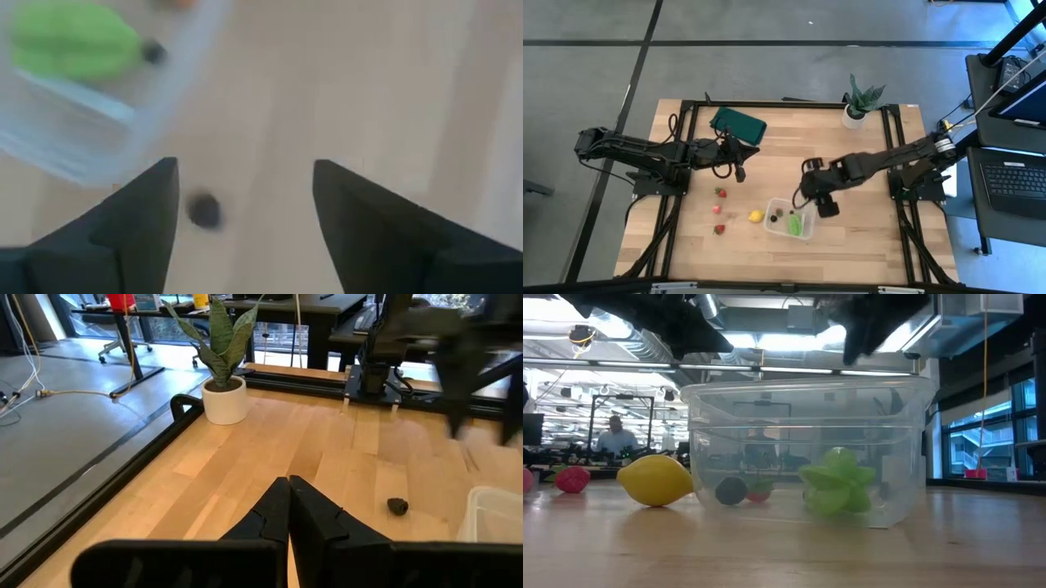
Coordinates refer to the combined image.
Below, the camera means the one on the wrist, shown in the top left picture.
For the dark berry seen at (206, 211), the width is 2.4 centimetres.
